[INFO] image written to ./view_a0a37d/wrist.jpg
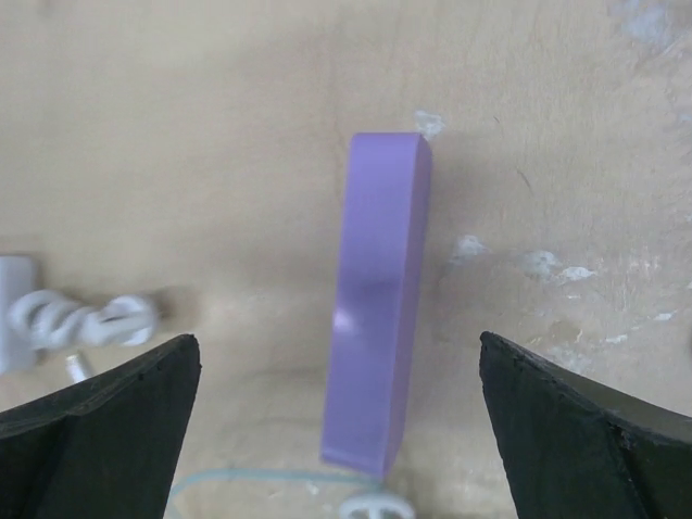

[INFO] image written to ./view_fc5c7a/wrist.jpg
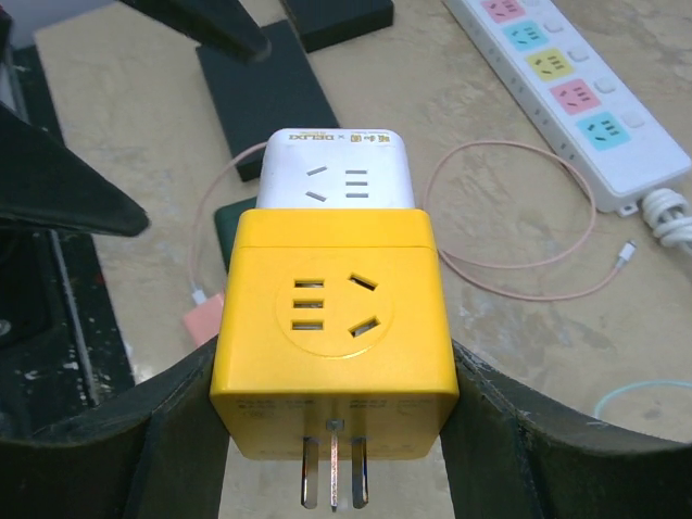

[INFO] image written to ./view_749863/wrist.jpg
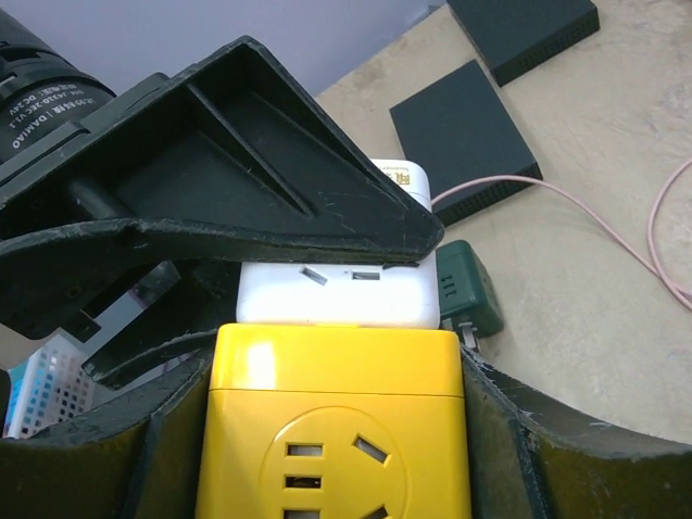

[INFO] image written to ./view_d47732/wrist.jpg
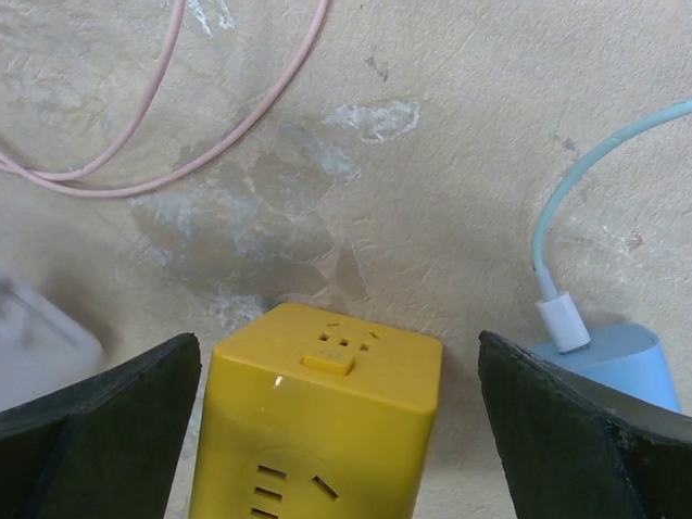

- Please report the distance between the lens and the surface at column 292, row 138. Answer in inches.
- ~6.6 in
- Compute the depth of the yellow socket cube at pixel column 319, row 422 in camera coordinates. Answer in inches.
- ~4.5 in
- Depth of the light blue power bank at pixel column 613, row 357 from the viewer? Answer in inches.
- ~5.1 in
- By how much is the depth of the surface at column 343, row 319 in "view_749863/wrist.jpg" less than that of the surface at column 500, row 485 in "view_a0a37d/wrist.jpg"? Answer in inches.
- 4.9 in
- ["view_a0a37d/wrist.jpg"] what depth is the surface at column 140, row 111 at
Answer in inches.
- ~12.0 in
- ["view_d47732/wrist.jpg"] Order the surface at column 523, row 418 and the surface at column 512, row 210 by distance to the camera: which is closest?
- the surface at column 523, row 418
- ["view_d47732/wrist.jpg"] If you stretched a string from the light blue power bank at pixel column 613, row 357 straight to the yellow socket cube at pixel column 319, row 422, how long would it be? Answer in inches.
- ~3.3 in
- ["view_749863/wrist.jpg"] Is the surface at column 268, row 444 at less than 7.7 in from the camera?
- yes
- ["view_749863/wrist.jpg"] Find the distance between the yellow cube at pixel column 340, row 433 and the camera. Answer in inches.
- ~3.8 in
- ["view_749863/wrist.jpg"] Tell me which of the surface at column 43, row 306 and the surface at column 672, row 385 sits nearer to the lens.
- the surface at column 43, row 306
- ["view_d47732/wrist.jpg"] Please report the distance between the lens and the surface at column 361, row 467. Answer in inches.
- ~4.4 in
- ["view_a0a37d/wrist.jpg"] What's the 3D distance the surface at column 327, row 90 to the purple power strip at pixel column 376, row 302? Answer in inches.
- ~5.1 in
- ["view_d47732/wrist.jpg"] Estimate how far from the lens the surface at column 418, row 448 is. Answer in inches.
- ~4.4 in
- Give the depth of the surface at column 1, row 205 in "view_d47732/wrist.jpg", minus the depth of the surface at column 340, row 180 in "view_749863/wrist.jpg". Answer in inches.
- 2.7 in
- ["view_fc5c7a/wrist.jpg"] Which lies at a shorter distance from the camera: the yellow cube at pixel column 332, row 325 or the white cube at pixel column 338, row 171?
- the yellow cube
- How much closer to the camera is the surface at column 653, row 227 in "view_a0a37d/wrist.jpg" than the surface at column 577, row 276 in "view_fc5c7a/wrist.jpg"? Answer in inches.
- 6.3 in
